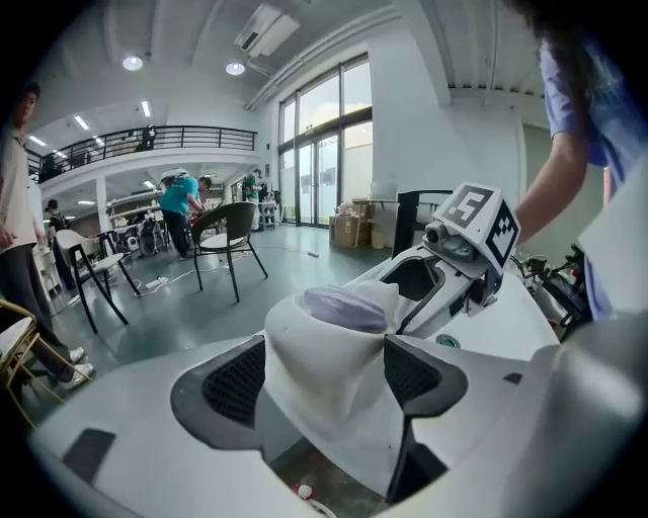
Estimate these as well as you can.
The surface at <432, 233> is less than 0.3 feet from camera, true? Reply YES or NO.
NO
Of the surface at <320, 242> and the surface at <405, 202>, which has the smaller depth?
the surface at <405, 202>
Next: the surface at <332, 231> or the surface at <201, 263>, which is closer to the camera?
the surface at <201, 263>
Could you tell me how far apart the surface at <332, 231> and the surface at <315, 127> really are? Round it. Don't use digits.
ten feet
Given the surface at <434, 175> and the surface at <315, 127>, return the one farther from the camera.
the surface at <315, 127>
